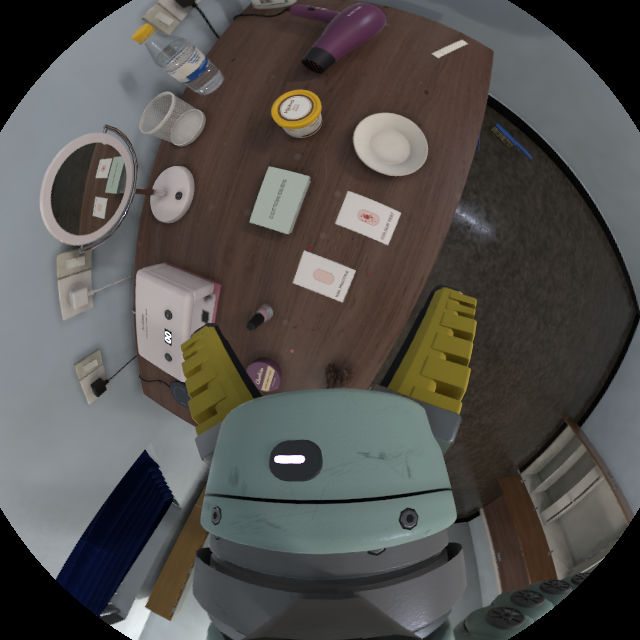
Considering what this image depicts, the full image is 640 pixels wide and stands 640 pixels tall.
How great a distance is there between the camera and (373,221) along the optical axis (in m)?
0.30

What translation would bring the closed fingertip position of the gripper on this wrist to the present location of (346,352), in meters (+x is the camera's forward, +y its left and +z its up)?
(0.265, -0.044, -0.053)

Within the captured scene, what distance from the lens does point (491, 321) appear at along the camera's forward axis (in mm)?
1051

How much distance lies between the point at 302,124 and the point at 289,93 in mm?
65

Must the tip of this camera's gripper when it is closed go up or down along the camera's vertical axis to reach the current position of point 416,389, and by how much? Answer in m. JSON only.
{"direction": "down", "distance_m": 0.016}

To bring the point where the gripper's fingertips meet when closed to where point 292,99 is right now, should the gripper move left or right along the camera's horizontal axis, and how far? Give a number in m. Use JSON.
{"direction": "left", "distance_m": 0.040}

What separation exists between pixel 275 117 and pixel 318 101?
0.06m

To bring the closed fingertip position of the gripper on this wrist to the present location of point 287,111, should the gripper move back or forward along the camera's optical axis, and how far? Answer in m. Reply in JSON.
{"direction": "forward", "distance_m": 0.091}

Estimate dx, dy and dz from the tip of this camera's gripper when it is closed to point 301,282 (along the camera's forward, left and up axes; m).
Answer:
(0.230, 0.031, 0.063)

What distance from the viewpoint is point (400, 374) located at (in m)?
0.07

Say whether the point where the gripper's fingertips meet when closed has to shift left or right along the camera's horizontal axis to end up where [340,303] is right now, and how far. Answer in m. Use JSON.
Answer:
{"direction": "right", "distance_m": 0.030}

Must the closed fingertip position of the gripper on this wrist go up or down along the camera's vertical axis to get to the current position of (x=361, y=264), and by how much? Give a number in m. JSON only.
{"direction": "up", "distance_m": 0.088}

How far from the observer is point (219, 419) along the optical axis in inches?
2.43

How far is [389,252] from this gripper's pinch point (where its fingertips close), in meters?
0.24

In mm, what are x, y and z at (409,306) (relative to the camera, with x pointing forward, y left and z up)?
(340, -144, 22)

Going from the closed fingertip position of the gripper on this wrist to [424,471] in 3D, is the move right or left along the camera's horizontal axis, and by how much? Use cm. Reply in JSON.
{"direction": "right", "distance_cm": 1.8}

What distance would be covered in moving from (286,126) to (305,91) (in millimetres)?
67

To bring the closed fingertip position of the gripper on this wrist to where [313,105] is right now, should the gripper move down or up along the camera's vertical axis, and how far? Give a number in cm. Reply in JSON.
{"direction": "up", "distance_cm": 29.4}

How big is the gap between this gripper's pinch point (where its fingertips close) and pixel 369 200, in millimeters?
258

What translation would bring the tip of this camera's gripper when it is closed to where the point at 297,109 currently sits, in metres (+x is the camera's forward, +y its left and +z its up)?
(0.089, 0.033, 0.290)
